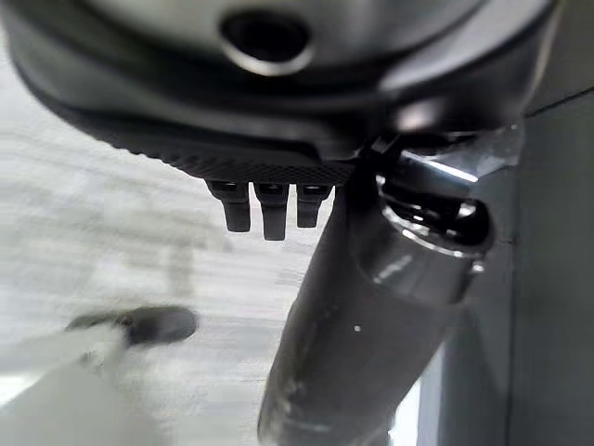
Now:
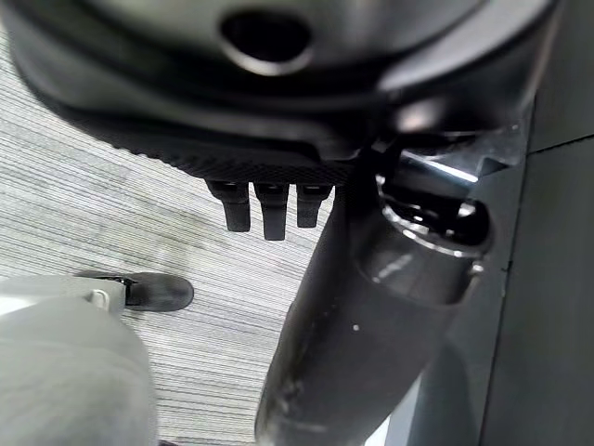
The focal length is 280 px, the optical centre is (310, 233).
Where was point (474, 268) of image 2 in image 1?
on the gripper
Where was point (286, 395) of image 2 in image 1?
on the gripper
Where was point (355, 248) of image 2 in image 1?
on the gripper
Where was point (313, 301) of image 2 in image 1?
on the gripper
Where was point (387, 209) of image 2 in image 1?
on the gripper
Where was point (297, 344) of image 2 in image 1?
on the gripper
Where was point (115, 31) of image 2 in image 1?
on the gripper
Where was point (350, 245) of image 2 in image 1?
on the gripper
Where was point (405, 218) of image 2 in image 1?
on the gripper
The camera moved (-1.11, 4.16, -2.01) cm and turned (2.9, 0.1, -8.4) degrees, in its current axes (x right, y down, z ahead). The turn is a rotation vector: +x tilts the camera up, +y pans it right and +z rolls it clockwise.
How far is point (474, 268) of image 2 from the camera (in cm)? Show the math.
Match in image 1: it moves with the camera, so can't triangulate
Estimated depth ≈ 6.2 cm
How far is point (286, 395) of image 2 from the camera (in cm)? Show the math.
Match in image 1: it moves with the camera, so can't triangulate
Estimated depth ≈ 8.6 cm
